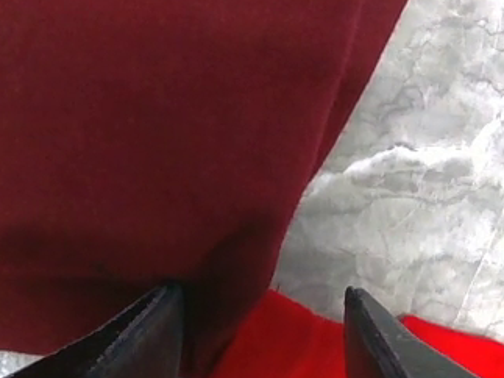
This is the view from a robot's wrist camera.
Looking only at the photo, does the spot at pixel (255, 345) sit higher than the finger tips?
no

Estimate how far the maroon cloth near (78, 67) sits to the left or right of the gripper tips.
left: 37 mm

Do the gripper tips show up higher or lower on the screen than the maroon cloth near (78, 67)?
lower

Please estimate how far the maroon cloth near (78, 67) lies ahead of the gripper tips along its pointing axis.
23 mm

